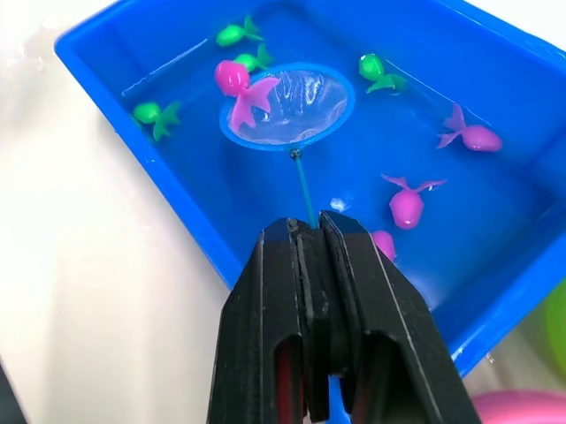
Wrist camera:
Question: How far would I have to move to get from the surface at (121, 49) to the surface at (513, 215) in a straight line in cm? Roughly is fine.
Answer: Roughly 29 cm.

Question: Camera-to-surface at (266, 102) range in cm? Roughly is fine.
Answer: Roughly 20 cm.

Question: Depth estimate for the surface at (368, 193), please. Give it in cm. Roughly is fine.
Answer: Roughly 22 cm.

